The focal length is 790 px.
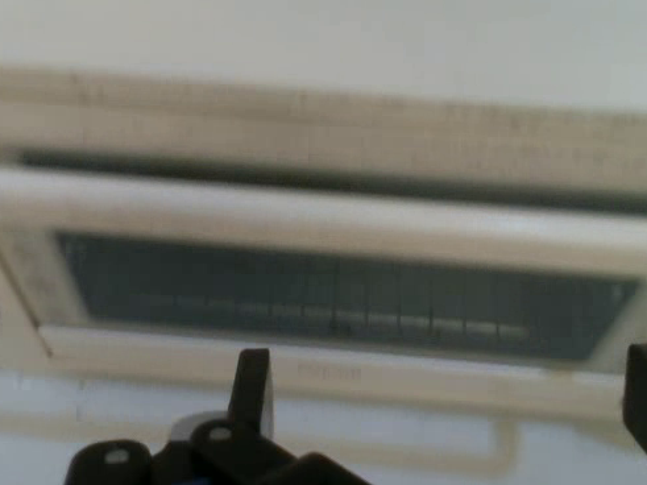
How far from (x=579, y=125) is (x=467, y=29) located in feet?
0.217

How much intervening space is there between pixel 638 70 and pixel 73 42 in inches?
9.70

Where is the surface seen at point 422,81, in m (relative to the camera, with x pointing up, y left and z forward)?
(0.070, -0.043, 0.345)

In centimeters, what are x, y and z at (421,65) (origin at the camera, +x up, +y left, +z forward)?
(7.8, -4.3, 35.0)

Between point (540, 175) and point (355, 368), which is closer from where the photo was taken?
point (540, 175)

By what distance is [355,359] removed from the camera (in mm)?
541

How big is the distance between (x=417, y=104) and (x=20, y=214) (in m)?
0.175

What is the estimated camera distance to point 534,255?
35.5 centimetres

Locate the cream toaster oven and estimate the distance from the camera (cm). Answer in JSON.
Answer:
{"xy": [312, 21], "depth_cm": 36.2}

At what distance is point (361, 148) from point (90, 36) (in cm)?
13.1

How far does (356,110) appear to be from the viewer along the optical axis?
347 millimetres

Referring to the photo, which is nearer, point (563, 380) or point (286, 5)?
point (286, 5)

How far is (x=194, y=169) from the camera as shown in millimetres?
380

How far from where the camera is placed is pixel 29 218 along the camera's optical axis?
0.336 meters

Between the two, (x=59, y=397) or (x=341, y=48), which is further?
(x=59, y=397)

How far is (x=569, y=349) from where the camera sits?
509mm

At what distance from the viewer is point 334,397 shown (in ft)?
1.933

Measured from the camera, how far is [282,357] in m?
0.544
